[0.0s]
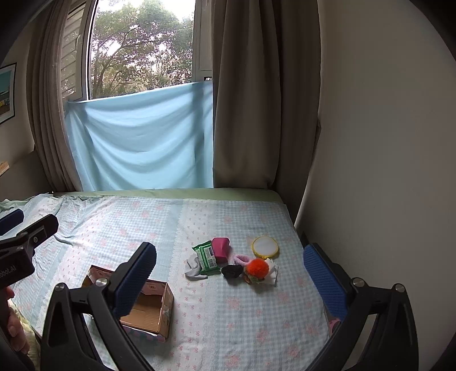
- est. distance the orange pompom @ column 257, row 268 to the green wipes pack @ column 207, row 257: 187 millimeters
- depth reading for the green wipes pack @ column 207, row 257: 602 millimeters
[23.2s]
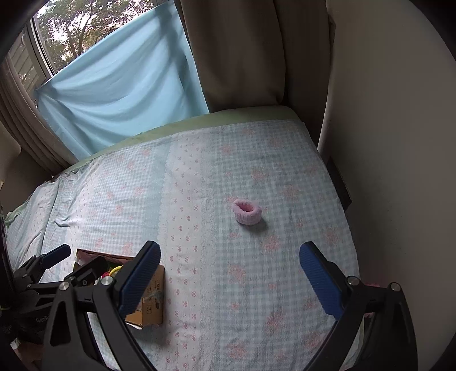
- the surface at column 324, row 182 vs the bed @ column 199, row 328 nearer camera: The bed @ column 199, row 328
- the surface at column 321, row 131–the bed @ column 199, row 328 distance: 957 millimeters
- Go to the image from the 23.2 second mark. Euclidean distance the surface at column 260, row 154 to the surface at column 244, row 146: 75 millimeters
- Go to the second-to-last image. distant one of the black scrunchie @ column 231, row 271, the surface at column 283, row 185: The surface at column 283, row 185
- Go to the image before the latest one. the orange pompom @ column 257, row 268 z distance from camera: 530 millimeters
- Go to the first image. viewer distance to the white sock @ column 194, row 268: 594 millimeters
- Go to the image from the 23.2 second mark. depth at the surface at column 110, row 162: 738 millimeters
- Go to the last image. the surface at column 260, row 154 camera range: 559 millimeters
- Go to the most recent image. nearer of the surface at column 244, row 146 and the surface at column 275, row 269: The surface at column 275, row 269
